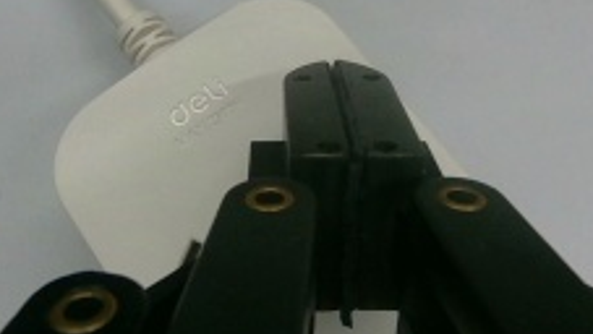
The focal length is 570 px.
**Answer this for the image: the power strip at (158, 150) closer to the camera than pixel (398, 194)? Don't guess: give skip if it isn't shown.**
no

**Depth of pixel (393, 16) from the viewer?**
0.158 meters

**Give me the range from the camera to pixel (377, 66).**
0.154 meters

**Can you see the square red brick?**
no

